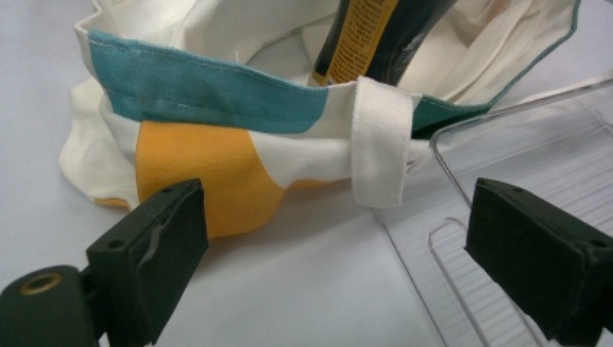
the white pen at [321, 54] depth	can't see any white pen
pixel of the bag	[219, 130]
point [568, 31] observed depth	16 centimetres
depth of point [440, 195]	22 centimetres
